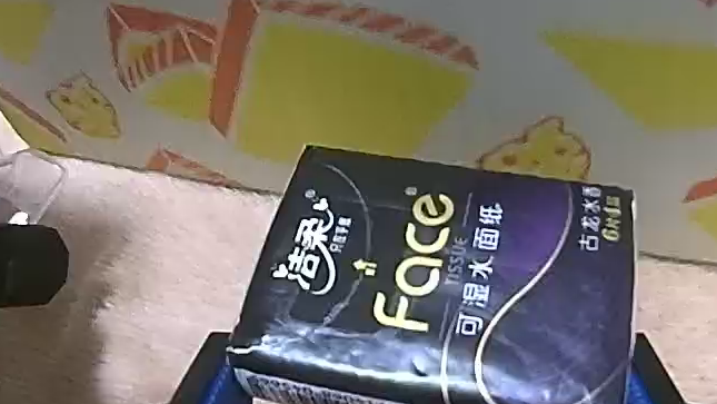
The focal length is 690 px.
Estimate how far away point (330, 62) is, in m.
0.136
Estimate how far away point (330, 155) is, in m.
0.125
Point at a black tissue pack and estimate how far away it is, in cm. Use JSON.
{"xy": [415, 296], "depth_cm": 10.8}
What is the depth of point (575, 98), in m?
0.126
